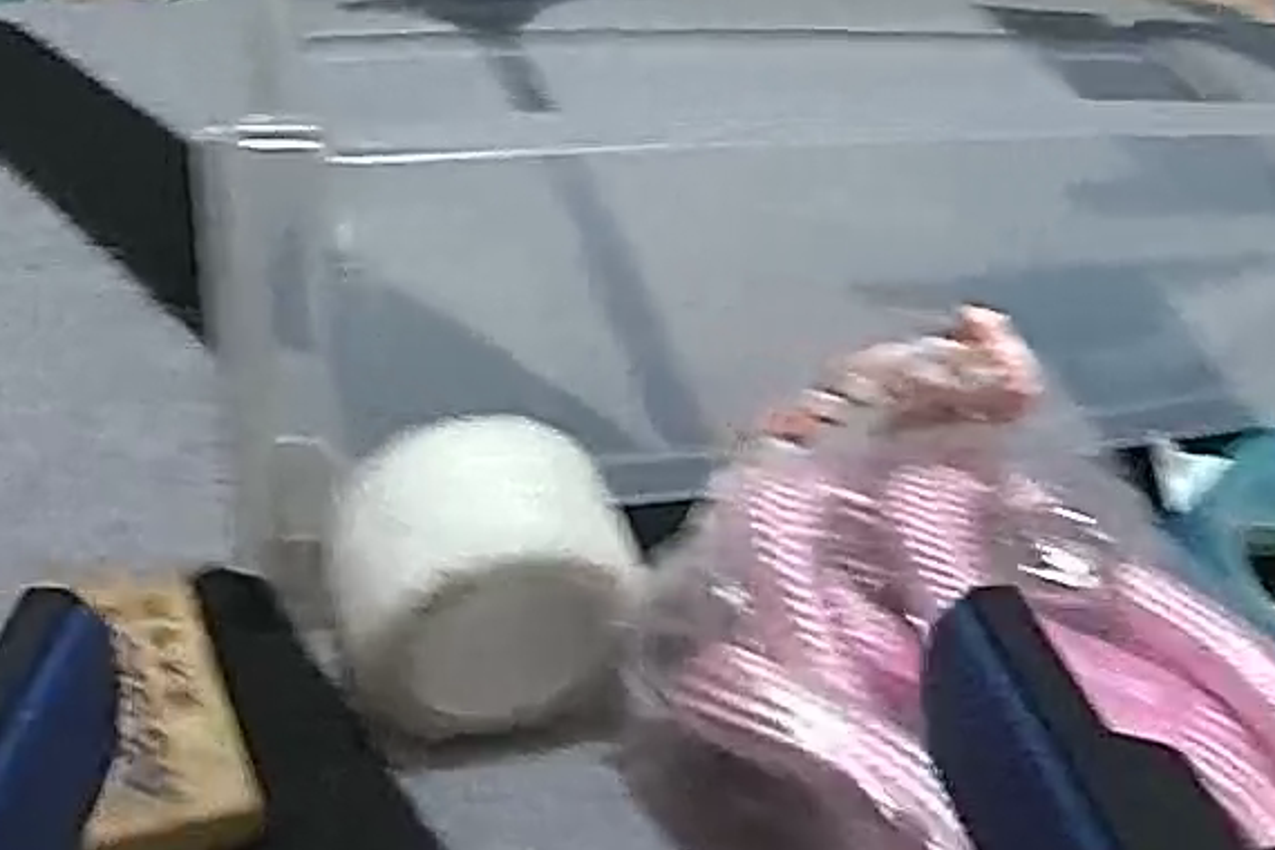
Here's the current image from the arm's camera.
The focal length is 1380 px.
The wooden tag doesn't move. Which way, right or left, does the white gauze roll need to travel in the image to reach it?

Left.

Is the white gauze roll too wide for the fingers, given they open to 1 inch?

Yes.

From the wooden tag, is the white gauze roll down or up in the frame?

Up.

